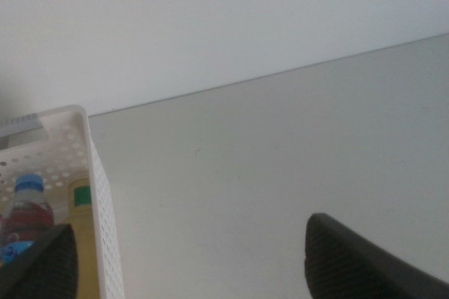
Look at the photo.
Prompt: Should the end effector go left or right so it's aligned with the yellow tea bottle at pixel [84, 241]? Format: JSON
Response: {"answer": "left"}

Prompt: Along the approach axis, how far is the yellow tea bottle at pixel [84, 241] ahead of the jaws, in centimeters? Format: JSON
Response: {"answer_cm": 26.0}

